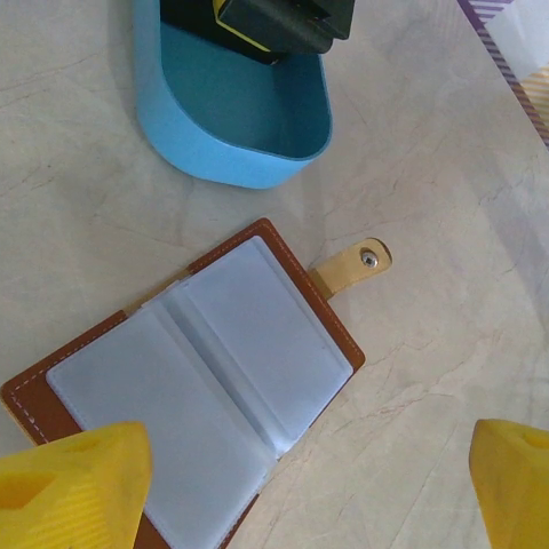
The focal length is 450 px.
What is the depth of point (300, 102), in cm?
28.1
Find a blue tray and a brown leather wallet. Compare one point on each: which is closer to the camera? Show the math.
Blue tray: pixel (232, 119), depth ≈ 27.0 cm
Brown leather wallet: pixel (26, 395), depth ≈ 15.3 cm
Comparison: 15.3 < 27.0
Closer to the camera: brown leather wallet
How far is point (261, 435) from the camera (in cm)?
21.1
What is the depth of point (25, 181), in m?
0.194
